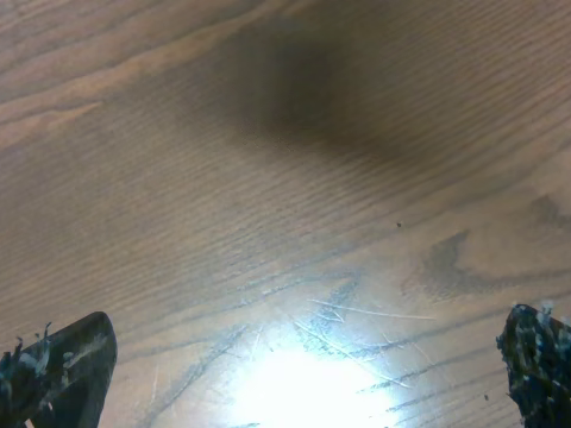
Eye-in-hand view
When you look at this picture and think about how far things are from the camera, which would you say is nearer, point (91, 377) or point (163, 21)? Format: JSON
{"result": "point (91, 377)"}
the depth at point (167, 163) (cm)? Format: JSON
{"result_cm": 26.5}
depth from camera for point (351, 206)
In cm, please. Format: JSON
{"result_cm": 25.2}
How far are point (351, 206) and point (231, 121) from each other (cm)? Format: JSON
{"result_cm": 9.8}
